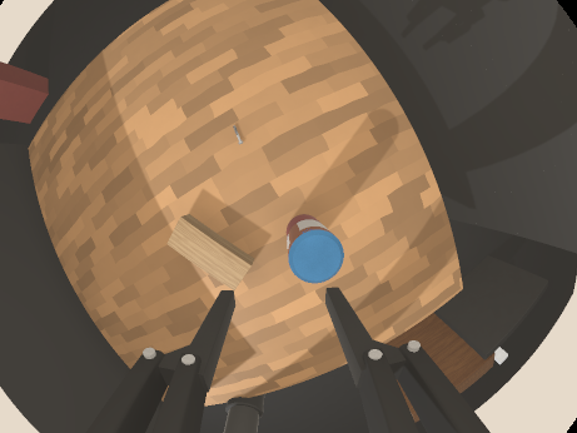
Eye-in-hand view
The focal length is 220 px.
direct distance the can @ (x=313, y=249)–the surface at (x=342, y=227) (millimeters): 148
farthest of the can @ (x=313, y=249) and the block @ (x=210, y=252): block
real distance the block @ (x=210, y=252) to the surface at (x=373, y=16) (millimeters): 747
